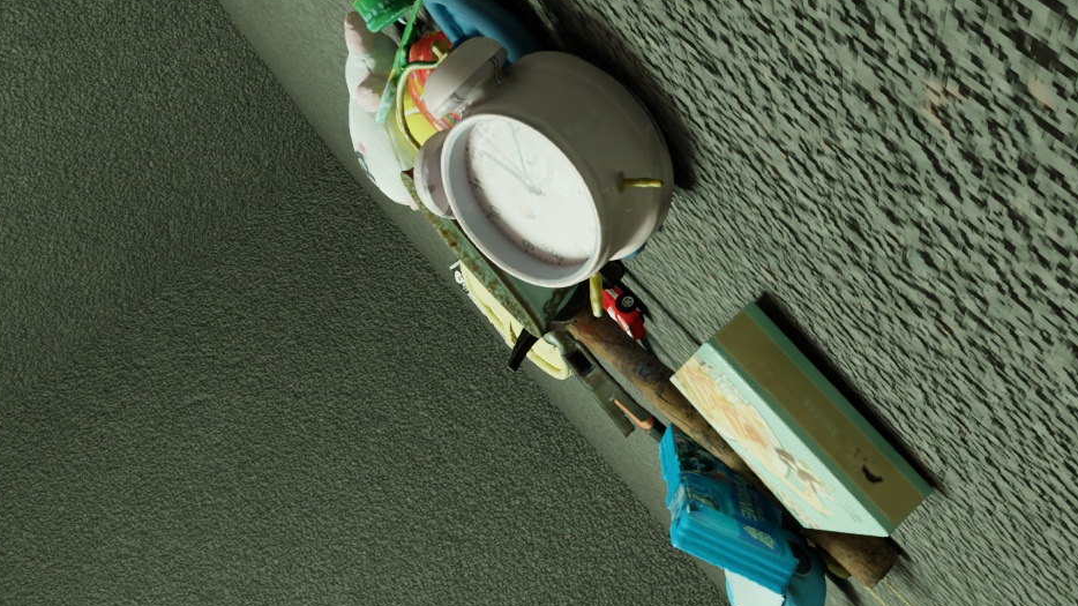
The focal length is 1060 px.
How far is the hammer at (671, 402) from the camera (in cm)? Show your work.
Edges: (570, 301), (886, 572)
True size across the view: about 31.4 cm
Apparent size = sqrt((886 - 570)^2 + (572 - 301)^2) = 416 px
Distance from the camera = focal length * true size / apparent size = 1060 * 31.4 / 416 = 80.0 cm
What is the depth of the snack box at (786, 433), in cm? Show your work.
Edges: (708, 339), (894, 531)
True size across the view: about 16.6 cm
Apparent size = sqrt((894 - 708)^2 + (531 - 339)^2) = 267 px
Distance from the camera = focal length * true size / apparent size = 1060 * 16.6 / 267 = 65.9 cm
